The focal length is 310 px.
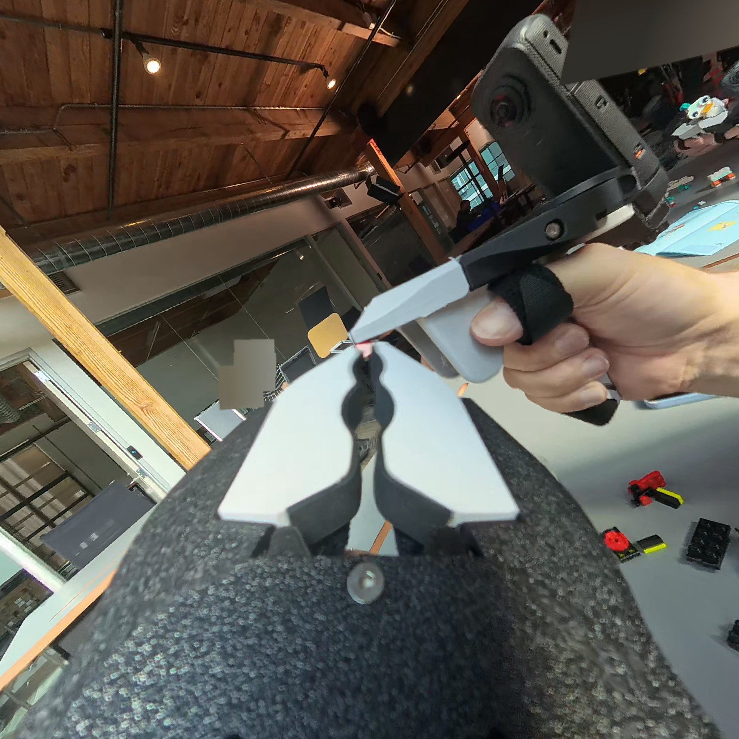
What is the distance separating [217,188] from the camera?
4387 mm

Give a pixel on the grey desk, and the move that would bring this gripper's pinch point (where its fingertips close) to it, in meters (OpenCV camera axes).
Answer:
(579,448), offset (0.257, 0.105, 0.234)

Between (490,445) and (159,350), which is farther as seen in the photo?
(159,350)

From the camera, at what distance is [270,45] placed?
9.792ft

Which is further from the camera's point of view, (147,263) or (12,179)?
(147,263)

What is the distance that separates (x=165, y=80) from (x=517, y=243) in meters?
3.909

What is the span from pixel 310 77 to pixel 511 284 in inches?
196.96

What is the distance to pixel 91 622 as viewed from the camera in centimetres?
114.0

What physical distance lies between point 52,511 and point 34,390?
2.400 metres

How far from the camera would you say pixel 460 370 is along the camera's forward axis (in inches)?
5.81

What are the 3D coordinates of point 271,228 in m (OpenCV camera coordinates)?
(-1.559, -2.243, 4.917)

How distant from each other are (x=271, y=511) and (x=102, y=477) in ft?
20.573

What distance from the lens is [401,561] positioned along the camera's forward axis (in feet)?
0.174

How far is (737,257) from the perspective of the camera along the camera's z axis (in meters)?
0.498

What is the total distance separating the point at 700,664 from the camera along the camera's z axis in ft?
0.627

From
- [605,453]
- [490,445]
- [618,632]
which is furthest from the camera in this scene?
[605,453]

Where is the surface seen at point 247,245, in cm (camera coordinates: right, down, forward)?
(-180.1, -182.4, 457.0)

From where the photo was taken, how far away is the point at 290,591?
4.9 cm
